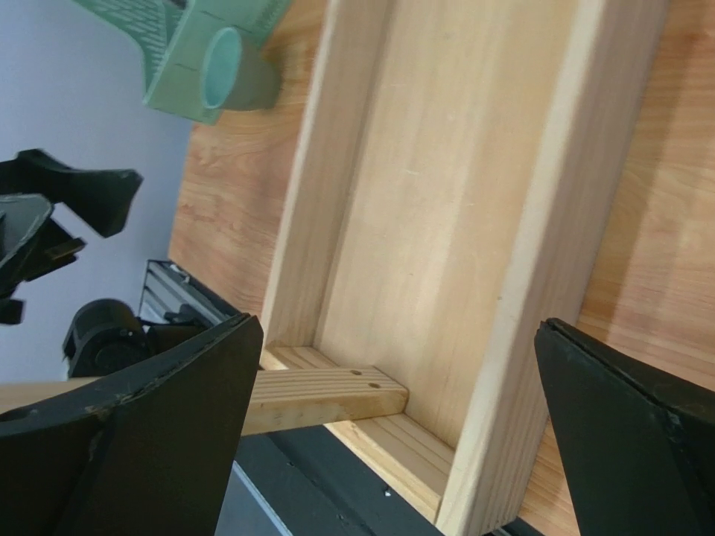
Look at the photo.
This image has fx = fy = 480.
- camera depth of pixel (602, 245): 23.4 cm
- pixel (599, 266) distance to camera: 23.5 cm
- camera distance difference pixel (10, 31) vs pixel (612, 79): 46.7 cm
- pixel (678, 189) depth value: 20.8 cm
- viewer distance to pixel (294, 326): 40.9 cm
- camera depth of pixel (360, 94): 38.4 cm
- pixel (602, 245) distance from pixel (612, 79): 7.9 cm
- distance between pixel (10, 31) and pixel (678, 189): 81.6 cm
